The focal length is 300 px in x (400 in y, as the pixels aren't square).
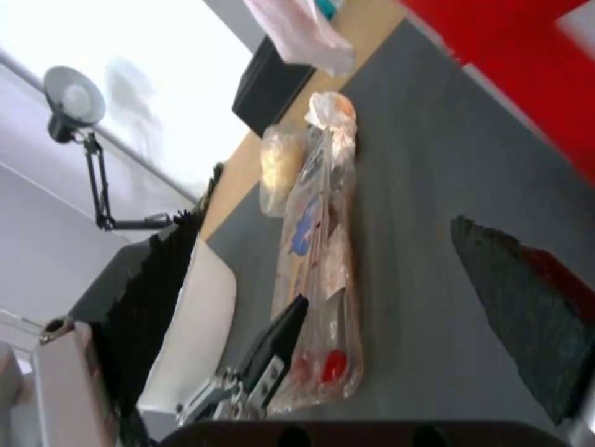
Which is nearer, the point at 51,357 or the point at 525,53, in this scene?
the point at 51,357

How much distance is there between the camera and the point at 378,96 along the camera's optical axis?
0.387 meters

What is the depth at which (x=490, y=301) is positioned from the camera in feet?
0.327

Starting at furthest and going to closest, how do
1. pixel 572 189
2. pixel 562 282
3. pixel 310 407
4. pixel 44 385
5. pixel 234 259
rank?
pixel 234 259
pixel 310 407
pixel 572 189
pixel 562 282
pixel 44 385

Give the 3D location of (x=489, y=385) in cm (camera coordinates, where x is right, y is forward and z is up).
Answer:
(11.1, 17.4, -7.3)

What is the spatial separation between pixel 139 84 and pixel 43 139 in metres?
0.459

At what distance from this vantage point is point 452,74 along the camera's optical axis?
29.8 centimetres

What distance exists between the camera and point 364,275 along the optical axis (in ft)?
0.937

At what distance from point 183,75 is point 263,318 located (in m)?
0.690

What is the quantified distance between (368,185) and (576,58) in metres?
0.251

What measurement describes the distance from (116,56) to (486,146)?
978mm

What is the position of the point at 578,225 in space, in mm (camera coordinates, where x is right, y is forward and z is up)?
(160, 172, -3)

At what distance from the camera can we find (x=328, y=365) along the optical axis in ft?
0.800

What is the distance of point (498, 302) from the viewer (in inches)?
3.78

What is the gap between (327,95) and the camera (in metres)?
0.399

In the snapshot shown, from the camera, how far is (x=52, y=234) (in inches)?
45.30

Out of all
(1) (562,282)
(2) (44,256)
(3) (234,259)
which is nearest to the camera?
(1) (562,282)

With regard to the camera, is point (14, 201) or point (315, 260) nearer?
point (315, 260)

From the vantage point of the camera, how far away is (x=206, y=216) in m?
0.929

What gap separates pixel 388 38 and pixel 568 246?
0.322m

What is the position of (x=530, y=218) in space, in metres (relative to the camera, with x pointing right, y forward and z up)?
(0.149, 0.193, 0.000)

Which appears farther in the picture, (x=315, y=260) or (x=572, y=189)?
(x=315, y=260)

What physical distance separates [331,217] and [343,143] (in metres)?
0.082
